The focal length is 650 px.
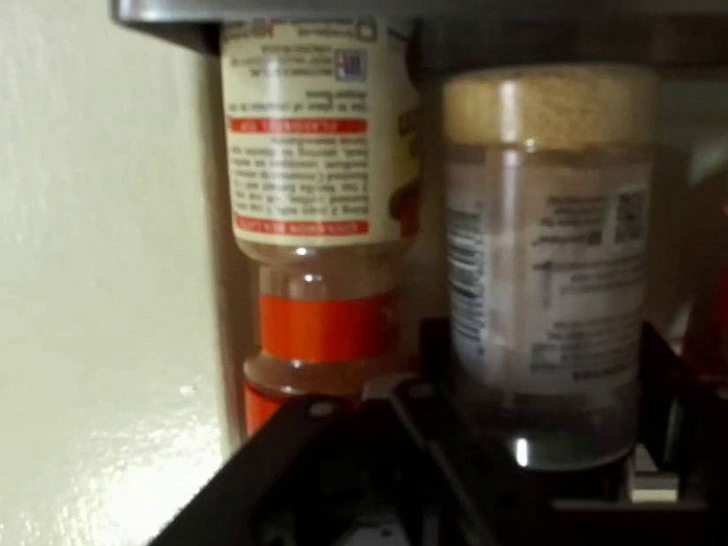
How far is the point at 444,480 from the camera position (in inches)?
3.64

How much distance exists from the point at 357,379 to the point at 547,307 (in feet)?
0.162

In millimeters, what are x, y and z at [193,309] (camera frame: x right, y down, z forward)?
(-44, 10, 172)

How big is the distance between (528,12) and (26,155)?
0.415ft

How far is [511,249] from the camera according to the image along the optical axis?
0.122 metres

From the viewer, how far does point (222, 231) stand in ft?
0.543

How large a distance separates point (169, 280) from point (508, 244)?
0.298ft

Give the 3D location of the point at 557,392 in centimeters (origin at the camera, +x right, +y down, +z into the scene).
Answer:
(3.9, 2.4, 12.7)

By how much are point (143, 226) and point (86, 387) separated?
0.163 ft

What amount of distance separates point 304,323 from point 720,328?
3.99 inches

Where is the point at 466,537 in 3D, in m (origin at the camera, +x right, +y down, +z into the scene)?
(0.014, 0.035, 0.085)

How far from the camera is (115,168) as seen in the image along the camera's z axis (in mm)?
163

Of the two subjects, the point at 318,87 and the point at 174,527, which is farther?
the point at 318,87

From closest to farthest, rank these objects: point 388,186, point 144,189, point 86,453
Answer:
point 388,186, point 144,189, point 86,453

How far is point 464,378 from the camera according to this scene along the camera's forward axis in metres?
0.137

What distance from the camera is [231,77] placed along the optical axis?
13.9 centimetres

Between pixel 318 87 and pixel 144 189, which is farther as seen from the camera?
pixel 144 189

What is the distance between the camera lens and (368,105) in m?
0.136

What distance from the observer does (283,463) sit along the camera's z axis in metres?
0.102

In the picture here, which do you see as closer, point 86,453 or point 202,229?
point 202,229

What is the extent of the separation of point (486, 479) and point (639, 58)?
0.413 ft

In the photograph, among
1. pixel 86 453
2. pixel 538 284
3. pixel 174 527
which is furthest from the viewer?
pixel 86 453

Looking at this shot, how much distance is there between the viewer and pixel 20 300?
175 millimetres
